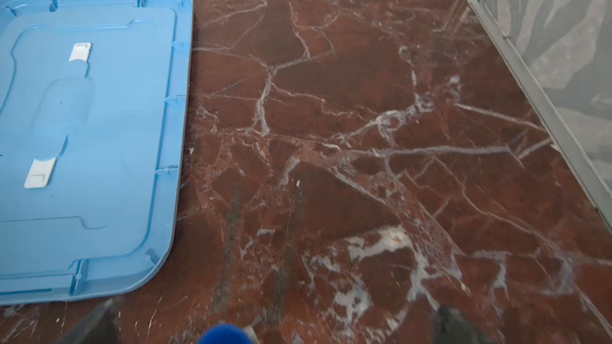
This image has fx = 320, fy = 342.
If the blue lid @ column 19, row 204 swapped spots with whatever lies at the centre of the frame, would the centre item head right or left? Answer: left
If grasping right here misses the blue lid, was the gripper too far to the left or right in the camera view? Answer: right
